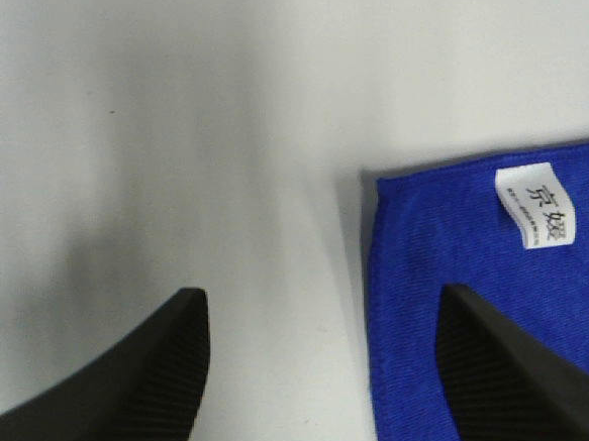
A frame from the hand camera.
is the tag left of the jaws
nope

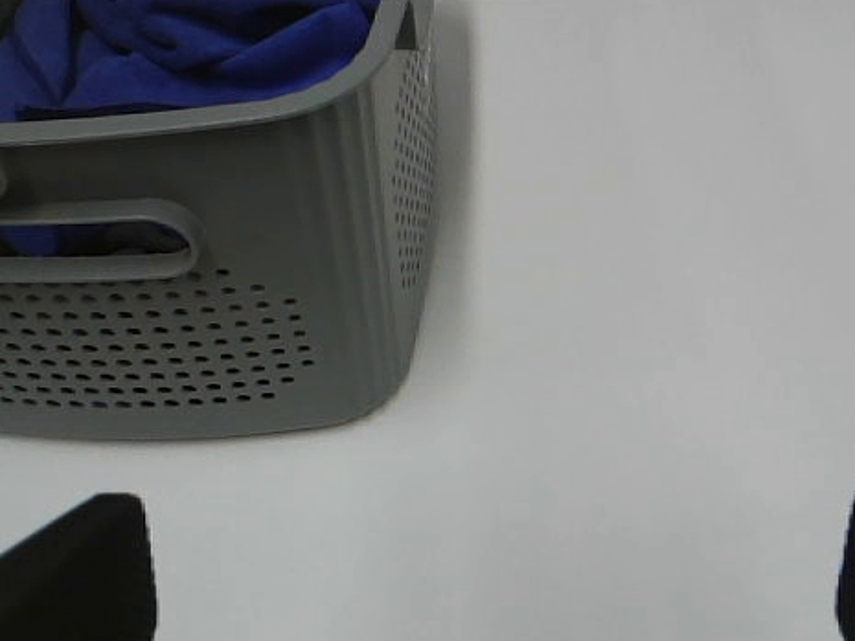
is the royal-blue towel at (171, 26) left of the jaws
yep

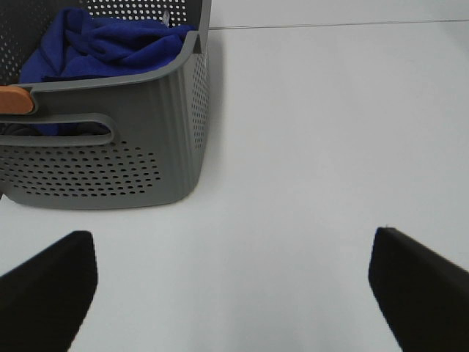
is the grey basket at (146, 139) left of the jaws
yep

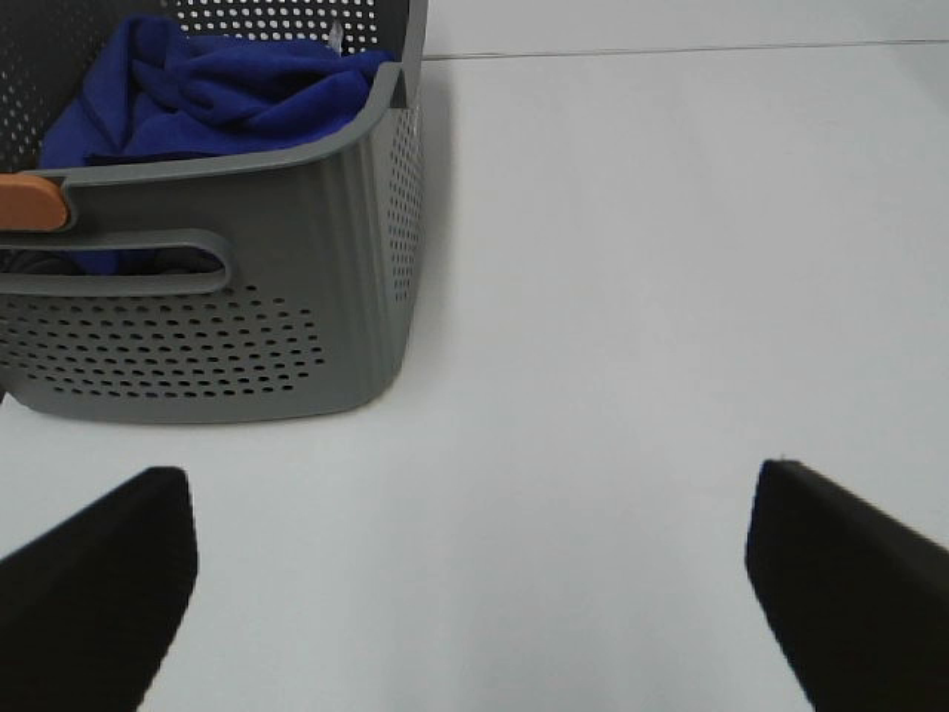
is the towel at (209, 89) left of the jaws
yep

